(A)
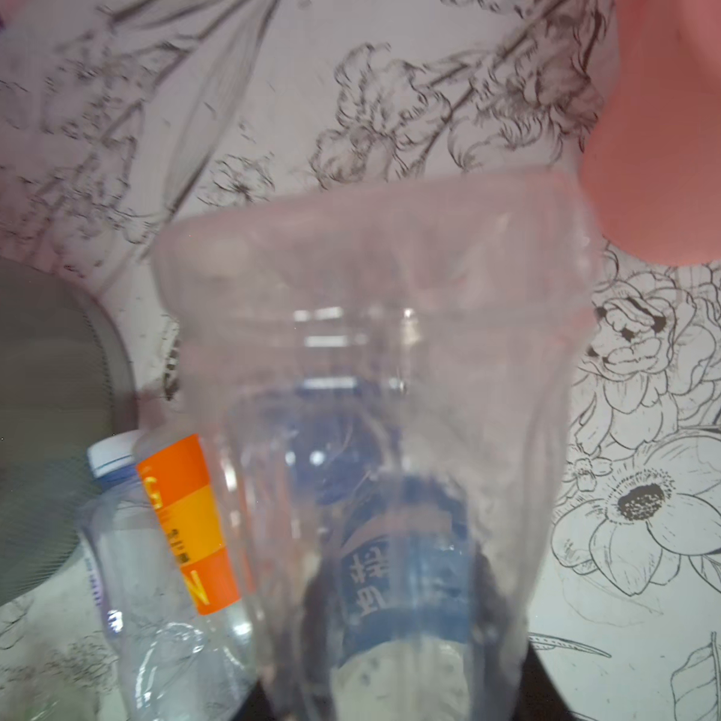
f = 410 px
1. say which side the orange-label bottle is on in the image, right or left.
left
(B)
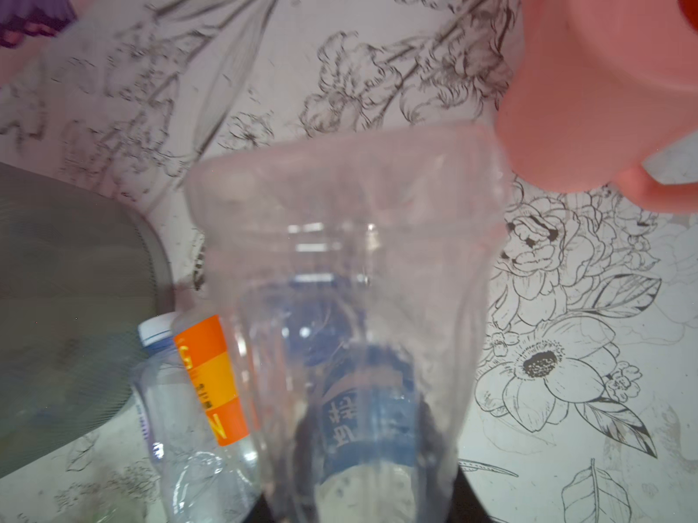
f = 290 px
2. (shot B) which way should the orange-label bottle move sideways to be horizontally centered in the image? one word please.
right
